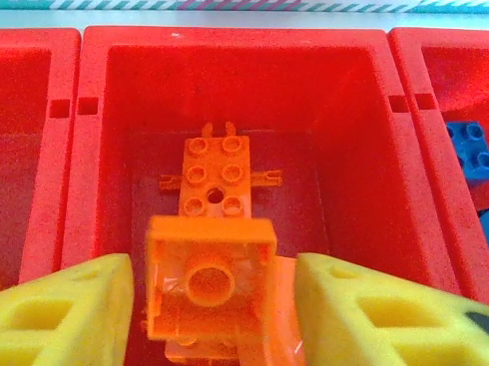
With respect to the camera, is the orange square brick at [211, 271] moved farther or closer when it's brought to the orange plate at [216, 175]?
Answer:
farther
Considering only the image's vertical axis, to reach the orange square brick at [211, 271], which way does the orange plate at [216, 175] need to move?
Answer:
down
